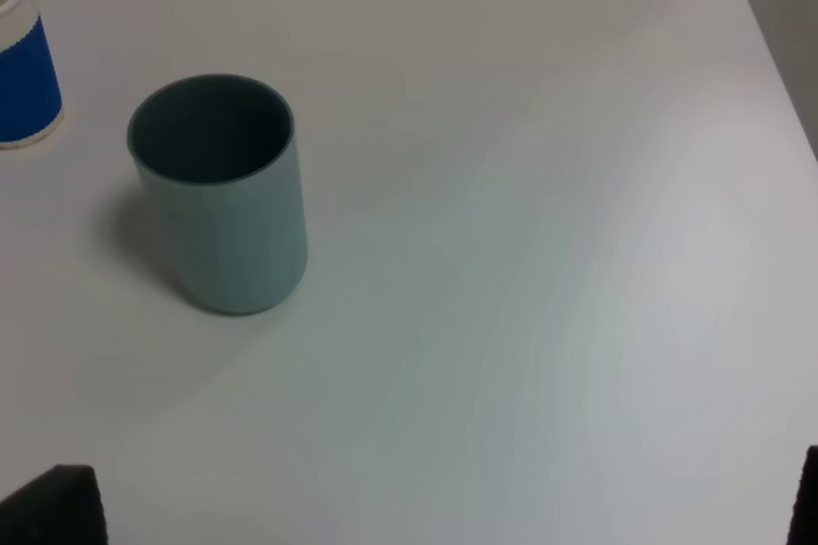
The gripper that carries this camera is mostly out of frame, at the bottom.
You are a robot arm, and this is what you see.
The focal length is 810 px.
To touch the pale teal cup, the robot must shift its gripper 0.106 meters to the left, 0.011 meters up and 0.293 meters forward.
